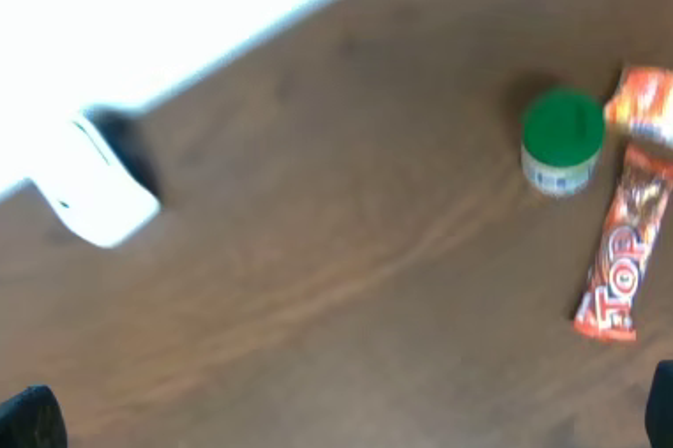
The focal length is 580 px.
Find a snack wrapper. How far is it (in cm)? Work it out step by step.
Location: (649, 180)
Edge pixels: (601, 338), (656, 159)
Apparent size = sqrt((656 - 601)^2 + (338 - 159)^2) = 187 px
Physical size ≈ 17.3 cm
Depth = focal length * physical size / apparent size = 580 * 17.3 / 187 = 53.7 cm
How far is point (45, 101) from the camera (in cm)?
66.2
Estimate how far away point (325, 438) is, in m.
0.532
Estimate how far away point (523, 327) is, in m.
0.515
